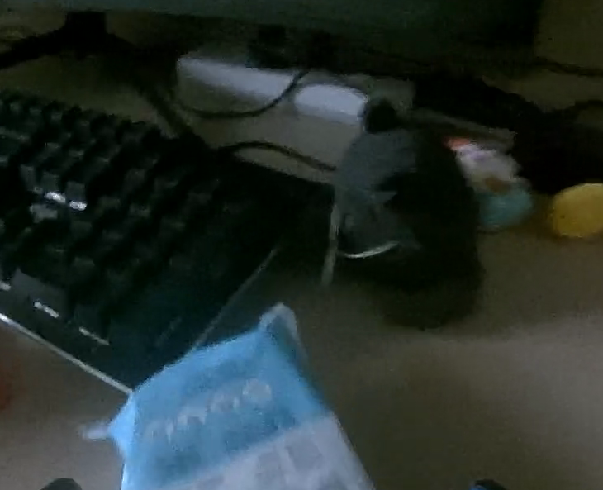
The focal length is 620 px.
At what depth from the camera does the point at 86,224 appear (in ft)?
0.86

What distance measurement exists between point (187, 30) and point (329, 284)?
0.32 meters

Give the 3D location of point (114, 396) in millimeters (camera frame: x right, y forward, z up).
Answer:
(-74, 229, -58)

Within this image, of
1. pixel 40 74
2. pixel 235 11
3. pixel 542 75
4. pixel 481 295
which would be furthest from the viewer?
pixel 40 74

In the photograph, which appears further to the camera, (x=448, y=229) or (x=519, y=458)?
(x=448, y=229)

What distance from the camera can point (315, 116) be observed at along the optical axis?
1.478ft

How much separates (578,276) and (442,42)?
14.9 cm

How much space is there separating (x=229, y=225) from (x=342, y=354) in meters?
0.07

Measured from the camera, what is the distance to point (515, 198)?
0.33m

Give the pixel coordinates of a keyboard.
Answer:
(23,203)

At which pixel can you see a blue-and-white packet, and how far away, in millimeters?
(249, 468), 157 millimeters

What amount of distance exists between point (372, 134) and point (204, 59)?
241 mm

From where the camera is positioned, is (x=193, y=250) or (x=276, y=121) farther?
(x=276, y=121)

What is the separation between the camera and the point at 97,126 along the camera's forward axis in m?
0.32

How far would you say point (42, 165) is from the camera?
0.981 feet

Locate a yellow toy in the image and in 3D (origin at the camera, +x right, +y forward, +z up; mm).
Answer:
[586, 210], at (168, 338, 25)

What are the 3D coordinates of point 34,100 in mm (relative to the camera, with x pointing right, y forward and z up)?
(-163, 352, 94)

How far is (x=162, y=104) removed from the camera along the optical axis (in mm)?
427

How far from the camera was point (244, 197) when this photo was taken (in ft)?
0.91

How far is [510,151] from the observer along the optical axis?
0.42 m
